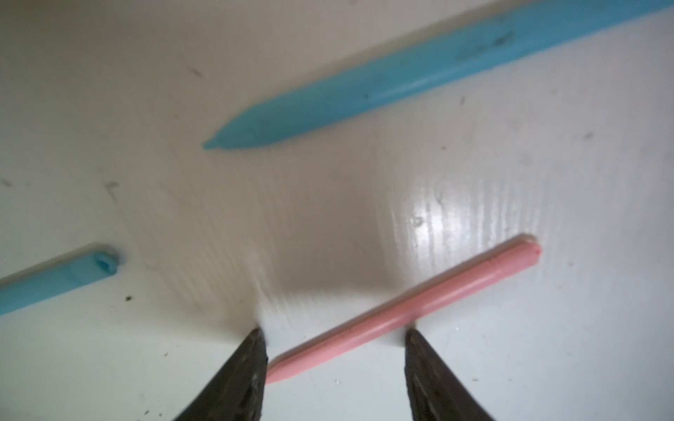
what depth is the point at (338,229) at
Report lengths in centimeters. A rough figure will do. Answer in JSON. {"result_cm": 7}
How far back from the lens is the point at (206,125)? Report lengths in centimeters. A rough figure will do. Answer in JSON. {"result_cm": 6}
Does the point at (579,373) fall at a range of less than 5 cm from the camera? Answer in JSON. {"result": false}
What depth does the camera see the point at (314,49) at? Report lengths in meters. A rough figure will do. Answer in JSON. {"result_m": 0.05}
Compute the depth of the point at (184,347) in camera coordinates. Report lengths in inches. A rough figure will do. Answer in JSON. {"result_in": 4}
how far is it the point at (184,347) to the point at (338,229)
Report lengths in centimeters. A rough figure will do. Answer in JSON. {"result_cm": 9}
